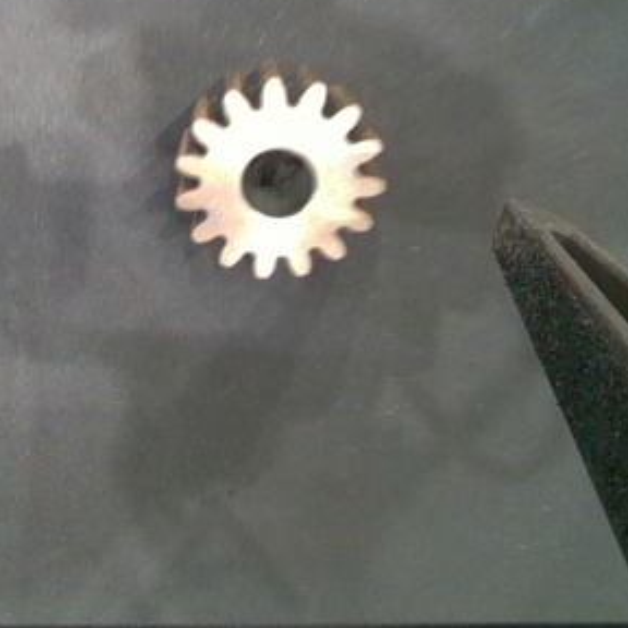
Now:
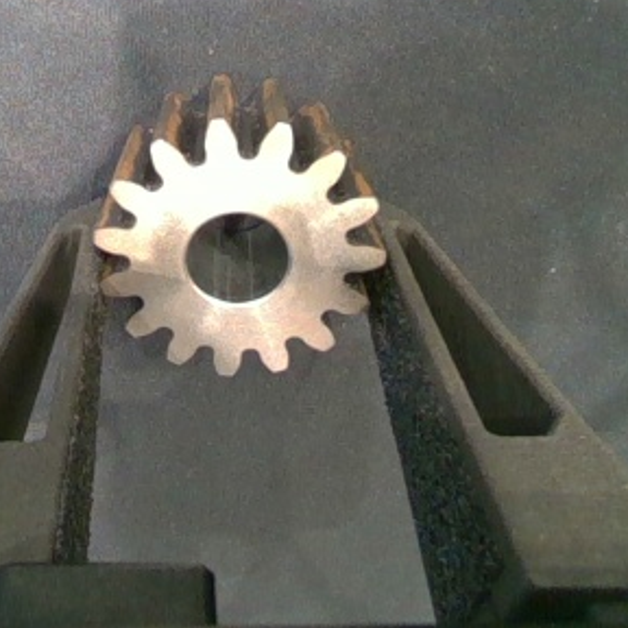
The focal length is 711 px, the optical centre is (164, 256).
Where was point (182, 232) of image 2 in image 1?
[240, 161]
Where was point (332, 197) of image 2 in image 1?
[348, 140]
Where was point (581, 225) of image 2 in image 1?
[524, 184]
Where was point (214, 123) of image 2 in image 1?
[270, 80]
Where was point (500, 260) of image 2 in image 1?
[465, 210]
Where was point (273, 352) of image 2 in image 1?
[300, 258]
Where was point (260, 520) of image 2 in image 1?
[275, 434]
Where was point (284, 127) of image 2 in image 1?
[319, 85]
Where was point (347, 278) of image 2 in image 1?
[357, 201]
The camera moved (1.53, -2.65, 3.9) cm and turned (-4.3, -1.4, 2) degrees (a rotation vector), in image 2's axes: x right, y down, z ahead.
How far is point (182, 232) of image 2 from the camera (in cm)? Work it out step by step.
Match in image 1: (240, 161)
Lens distortion: small
Without the rotation = (240, 161) rotated by (4.3, 1.4, -2) degrees = (254, 103)
Shift in y = 103 - 232 = -129 px
Pixels from centre = 103 - 256 = -153 px
Depth = (focal length * move down - pixels from centre * move ahead) / shift = (711 * (-2.65) - (-153) * 3.9) / (-129) = (-1884.15 - (-596.7)) / (-129) = -1287.45 / (-129) = 10.0 cm
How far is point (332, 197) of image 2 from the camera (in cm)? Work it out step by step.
Match in image 1: (348, 140)
Lens distortion: small
Without the rotation = (348, 140) rotated by (4.3, 1.4, -2) degrees = (364, 77)
Shift in y = 77 - 197 = -120 px
Pixels from centre = 77 - 256 = -179 px
Depth = (focal length * move down - pixels from centre * move ahead) / shift = (711 * (-2.65) - (-179) * 3.9) / (-120) = (-1884.15 - (-698.1)) / (-120) = -1186.05 / (-120) = 9.9 cm
